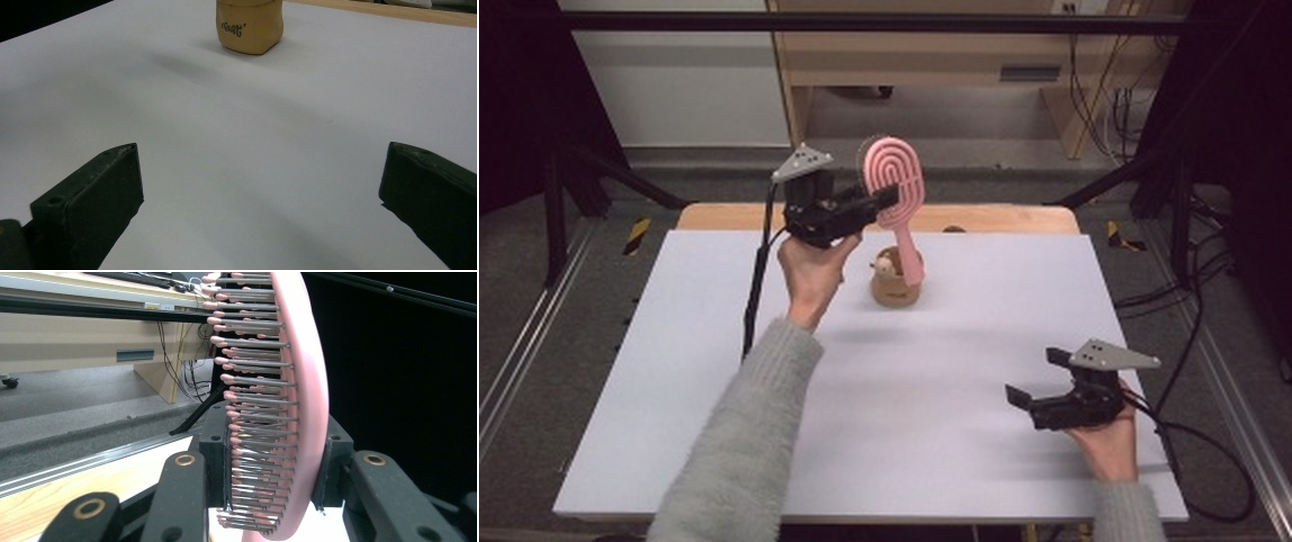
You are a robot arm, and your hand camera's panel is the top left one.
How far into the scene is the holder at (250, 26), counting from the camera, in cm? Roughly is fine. 27
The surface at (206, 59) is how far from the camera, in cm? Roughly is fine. 31
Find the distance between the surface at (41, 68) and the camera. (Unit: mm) 363
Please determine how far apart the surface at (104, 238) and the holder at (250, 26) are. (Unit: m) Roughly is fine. 0.26
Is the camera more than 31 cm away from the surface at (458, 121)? no
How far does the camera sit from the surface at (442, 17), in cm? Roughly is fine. 33
